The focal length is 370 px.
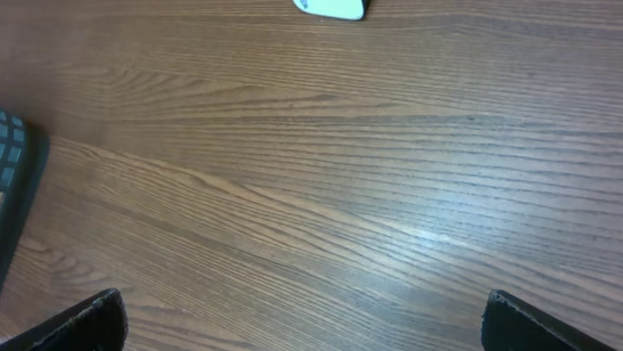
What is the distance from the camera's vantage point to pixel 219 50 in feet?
1.59

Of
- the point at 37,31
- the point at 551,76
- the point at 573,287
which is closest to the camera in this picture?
the point at 573,287

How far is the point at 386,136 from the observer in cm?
38.4

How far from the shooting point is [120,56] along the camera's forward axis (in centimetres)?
55.6

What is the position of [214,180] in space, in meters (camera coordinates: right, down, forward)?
(-0.119, 0.006, 0.450)

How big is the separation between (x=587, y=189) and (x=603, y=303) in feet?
0.30

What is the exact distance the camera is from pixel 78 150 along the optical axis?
1.808 ft

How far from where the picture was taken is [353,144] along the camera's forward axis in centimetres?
39.5

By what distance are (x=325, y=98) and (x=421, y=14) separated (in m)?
0.14

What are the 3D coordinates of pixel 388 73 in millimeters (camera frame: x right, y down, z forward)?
(82, -109, 395)

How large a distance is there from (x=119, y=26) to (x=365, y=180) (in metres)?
0.47

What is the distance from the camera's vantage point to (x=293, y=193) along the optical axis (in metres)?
0.41

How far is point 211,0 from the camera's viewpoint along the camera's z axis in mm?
508

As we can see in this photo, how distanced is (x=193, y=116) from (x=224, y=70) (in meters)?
0.07

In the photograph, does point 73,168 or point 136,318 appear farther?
point 73,168

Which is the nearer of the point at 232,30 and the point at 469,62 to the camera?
the point at 469,62

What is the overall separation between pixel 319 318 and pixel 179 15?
45.2 cm

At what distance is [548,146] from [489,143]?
0.156 feet

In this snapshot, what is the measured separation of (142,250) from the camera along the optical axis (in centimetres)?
47.1

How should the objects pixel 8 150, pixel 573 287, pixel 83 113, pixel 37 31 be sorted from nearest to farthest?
pixel 573 287 → pixel 8 150 → pixel 83 113 → pixel 37 31

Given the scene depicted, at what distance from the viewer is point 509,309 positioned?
3.32 inches

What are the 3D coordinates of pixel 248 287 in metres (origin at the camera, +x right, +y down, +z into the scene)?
(-0.070, 0.125, 0.409)

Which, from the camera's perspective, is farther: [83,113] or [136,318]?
[83,113]
